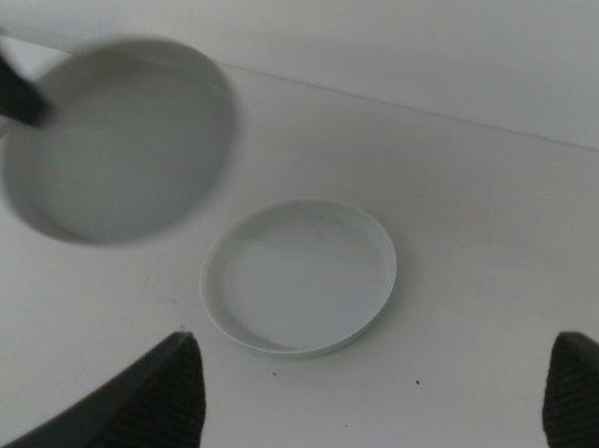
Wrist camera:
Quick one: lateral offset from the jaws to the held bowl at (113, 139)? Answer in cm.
18.3 centimeters left

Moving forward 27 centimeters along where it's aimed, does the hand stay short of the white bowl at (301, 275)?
Yes

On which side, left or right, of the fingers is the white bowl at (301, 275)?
Left

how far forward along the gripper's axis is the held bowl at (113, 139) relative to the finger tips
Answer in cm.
32.6 centimeters

